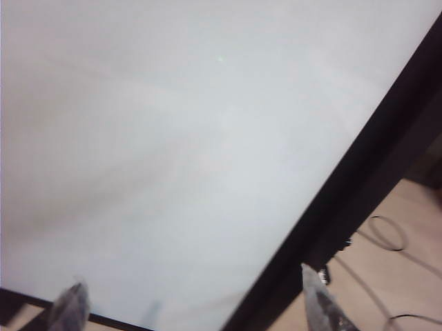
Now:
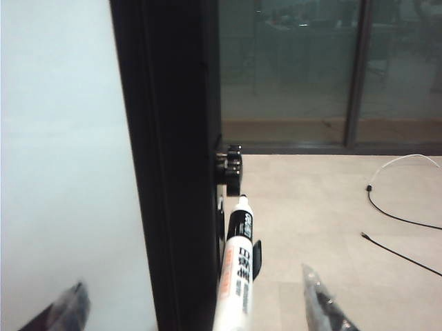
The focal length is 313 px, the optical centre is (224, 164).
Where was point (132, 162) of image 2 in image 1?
[299, 217]
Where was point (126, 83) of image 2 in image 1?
[325, 188]
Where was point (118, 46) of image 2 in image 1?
[333, 173]
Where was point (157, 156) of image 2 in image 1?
[325, 227]
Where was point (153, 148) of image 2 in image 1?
[325, 223]
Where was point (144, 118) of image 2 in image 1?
[328, 209]
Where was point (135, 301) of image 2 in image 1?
[246, 277]
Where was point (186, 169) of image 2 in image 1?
[336, 238]
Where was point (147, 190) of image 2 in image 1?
[302, 235]
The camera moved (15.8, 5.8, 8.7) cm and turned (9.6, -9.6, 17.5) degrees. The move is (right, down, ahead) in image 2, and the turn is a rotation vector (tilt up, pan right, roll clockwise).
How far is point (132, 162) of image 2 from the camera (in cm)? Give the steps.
Same point in image 1: (299, 217)
Lens distortion: small
Corrected for the turn = (299, 217) rotated by (-9.6, 9.6, -17.5) degrees = (383, 241)
Disparity in x = 383 - 132 = 251 px
Pixels from centre = 383 - 224 = 159 px
Depth = (focal length × move right - pixels from centre × move ahead) / disparity = (313 × 15.8 - 159 × 8.7) / 251 = (4945.4 - 1383.3) / 251 = 3562.1 / 251 = 14.2 cm
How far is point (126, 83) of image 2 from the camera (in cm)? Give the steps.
Same point in image 1: (325, 188)
Lens distortion: small
Corrected for the turn = (325, 188) rotated by (-9.6, 9.6, -17.5) degrees = (400, 202)
Disparity in x = 400 - 126 = 274 px
Pixels from centre = 400 - 224 = 176 px
Depth = (focal length × move right - pixels from centre × move ahead) / disparity = (313 × 15.8 - 176 × 8.7) / 274 = (4945.4 - 1531.2) / 274 = 3414.2 / 274 = 12.5 cm
